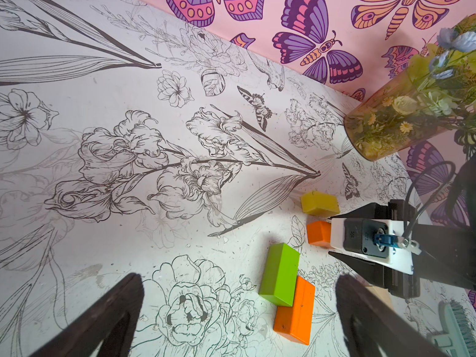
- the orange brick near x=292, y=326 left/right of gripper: right
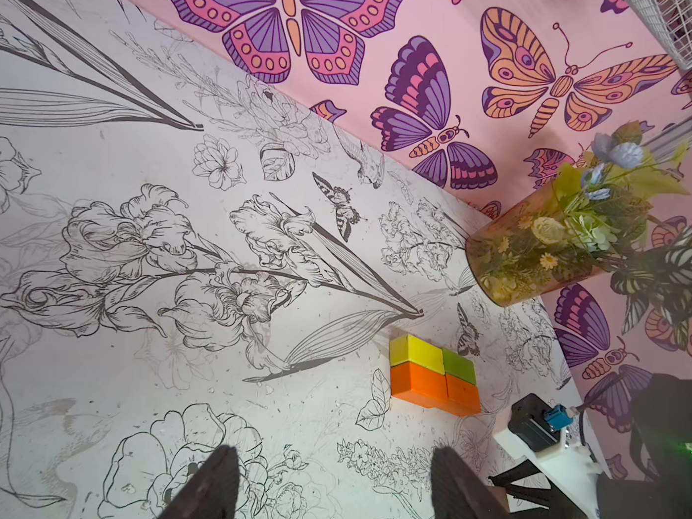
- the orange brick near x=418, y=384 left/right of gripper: right
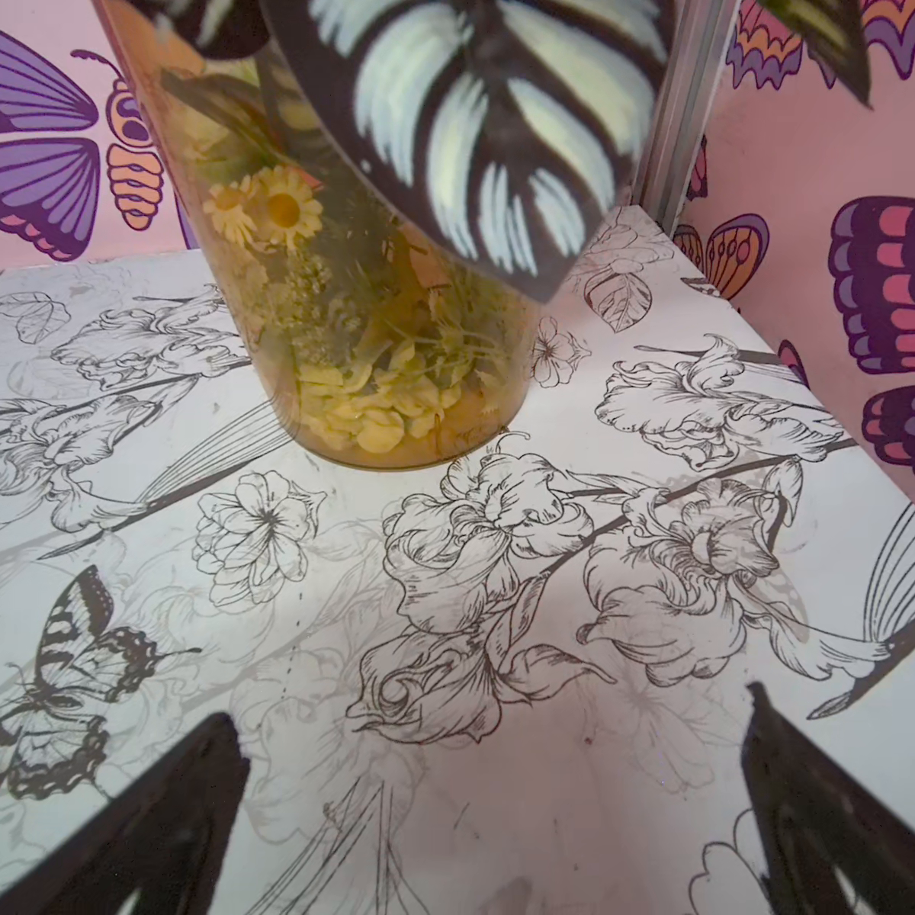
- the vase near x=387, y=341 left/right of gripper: left
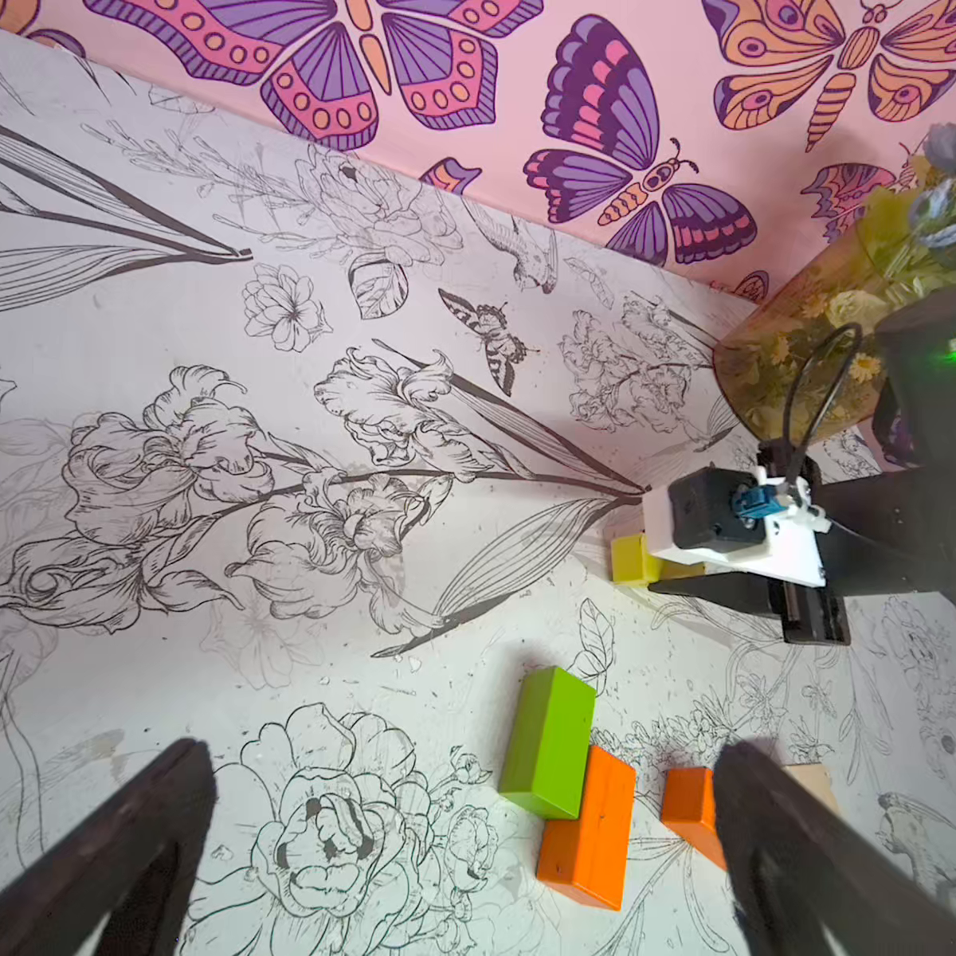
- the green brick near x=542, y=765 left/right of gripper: right
